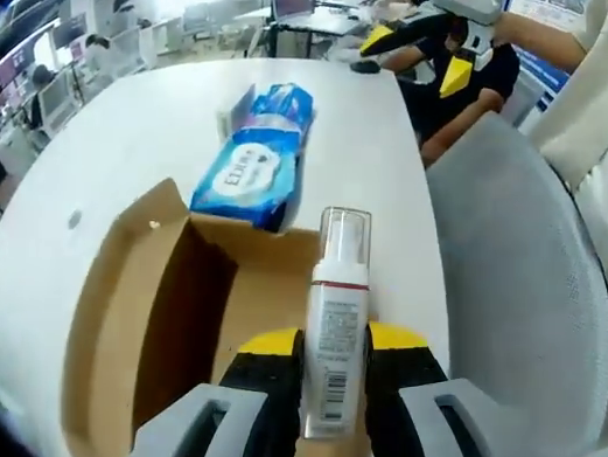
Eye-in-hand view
Need the closer of pixel (286,260) and pixel (288,236) to the camera. pixel (288,236)
From the camera, how far is pixel (533,175)? Answer in inches. 7.6
Where along the depth axis is pixel (514,278), counting from the camera? Answer in inches. 8.2
Pick the farther one: pixel (505,304) or pixel (412,346). pixel (505,304)
